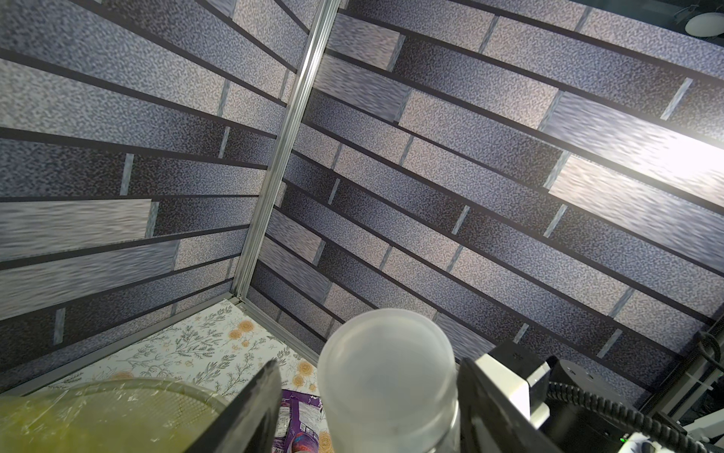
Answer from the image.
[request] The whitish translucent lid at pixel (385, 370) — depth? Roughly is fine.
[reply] Somewhere near 9 cm.
